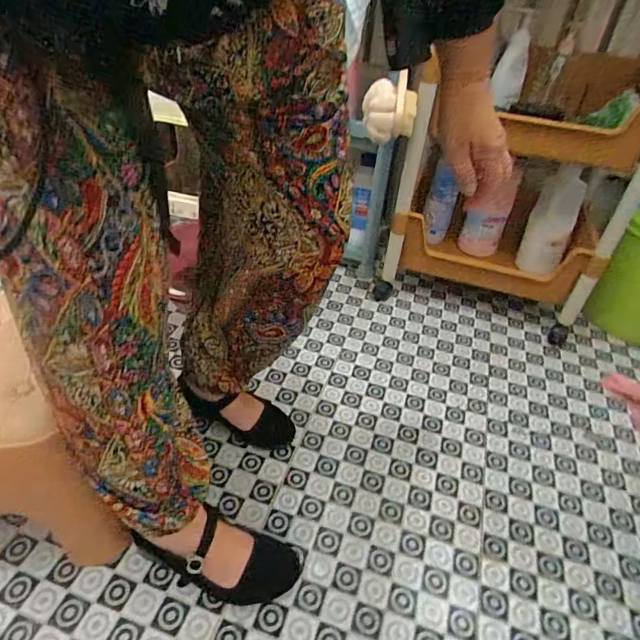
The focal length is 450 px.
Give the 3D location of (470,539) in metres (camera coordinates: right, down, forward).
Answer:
(0.218, 0.317, 0.648)

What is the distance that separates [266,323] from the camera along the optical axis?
568mm

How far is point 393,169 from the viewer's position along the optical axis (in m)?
1.01

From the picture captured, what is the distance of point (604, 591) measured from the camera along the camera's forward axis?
614 mm

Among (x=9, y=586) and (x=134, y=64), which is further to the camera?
(x=9, y=586)

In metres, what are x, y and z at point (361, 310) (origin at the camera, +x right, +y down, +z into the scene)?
(0.097, -0.021, 1.033)

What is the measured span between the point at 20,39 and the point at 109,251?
14.1 centimetres

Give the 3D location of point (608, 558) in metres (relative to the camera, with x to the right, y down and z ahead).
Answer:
(0.412, 0.341, 0.641)

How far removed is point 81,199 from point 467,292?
0.97 metres

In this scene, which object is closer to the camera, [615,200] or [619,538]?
[619,538]

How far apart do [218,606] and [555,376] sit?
0.76 m

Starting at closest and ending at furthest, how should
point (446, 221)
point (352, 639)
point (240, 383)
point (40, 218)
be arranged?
1. point (40, 218)
2. point (352, 639)
3. point (240, 383)
4. point (446, 221)

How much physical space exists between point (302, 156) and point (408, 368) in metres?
0.58

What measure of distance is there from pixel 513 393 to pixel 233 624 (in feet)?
2.07

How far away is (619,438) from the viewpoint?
824 mm

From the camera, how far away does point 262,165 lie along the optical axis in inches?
17.04

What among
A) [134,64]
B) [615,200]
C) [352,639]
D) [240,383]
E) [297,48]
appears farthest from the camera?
[615,200]

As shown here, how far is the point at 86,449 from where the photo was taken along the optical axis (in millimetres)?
401

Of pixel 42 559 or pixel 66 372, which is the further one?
pixel 42 559

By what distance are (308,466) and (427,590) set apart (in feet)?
0.77

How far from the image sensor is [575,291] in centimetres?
95.1

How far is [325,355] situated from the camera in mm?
914

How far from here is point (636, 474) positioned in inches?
30.13
